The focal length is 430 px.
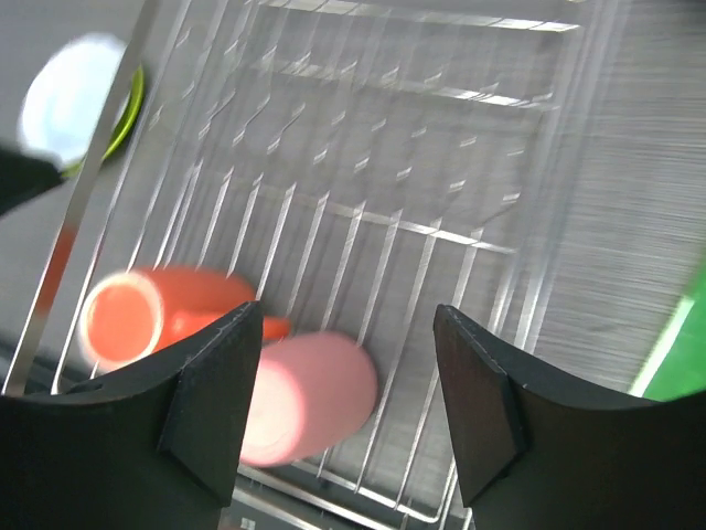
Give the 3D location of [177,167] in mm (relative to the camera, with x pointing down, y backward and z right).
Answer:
(-95, -422, -174)

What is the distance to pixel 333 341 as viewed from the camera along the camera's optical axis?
0.292m

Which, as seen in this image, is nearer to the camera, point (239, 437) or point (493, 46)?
point (239, 437)

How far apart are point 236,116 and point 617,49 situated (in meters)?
0.323

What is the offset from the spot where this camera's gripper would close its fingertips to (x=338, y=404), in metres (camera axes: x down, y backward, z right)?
(0.062, -0.097, -0.007)

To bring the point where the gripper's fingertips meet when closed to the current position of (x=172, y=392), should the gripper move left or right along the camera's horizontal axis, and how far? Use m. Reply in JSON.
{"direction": "left", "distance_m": 0.030}

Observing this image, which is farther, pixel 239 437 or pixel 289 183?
pixel 289 183

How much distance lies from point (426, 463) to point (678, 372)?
0.172 metres

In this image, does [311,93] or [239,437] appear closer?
[239,437]

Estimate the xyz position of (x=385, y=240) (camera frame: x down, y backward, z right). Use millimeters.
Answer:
(-19, -343, 24)

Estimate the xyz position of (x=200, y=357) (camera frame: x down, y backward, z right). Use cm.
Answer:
(2.0, -9.4, -3.4)

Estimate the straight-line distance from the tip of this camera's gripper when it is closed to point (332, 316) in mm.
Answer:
197

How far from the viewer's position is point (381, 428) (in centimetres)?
31.7

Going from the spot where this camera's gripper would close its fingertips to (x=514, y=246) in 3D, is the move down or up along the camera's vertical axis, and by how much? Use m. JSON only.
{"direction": "up", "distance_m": 0.031}

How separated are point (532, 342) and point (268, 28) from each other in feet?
1.231

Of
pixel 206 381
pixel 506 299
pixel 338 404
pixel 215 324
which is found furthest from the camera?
pixel 506 299

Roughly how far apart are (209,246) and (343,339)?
165 millimetres

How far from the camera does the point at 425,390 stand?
312 millimetres

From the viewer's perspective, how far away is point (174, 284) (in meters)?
0.261

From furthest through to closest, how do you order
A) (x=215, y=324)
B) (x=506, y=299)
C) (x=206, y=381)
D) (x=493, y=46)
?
(x=493, y=46), (x=506, y=299), (x=215, y=324), (x=206, y=381)

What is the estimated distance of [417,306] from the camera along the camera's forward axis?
32.6cm

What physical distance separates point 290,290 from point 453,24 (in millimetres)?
263

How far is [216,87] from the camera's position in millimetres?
427

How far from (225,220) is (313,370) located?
210 mm

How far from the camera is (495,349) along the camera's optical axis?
101 mm

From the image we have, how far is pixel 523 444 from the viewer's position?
7.3 cm

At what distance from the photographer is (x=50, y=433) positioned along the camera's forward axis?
0.157 ft
